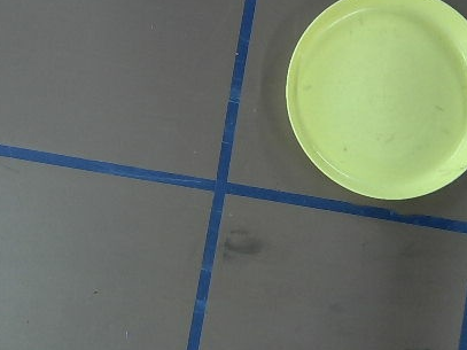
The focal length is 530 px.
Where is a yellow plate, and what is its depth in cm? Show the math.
Pixel: (391, 87)
Edge pixels: (318, 166), (465, 20)
Span in the image = √((465 - 318)² + (166 - 20)²) = 207 px
Real span ≈ 18.1 cm
Depth = focal length · real span / span in the image = 530 · 18.1 / 207 = 46.3 cm
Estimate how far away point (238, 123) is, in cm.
47.3
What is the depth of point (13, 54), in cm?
47.1
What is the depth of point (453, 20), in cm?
46.3
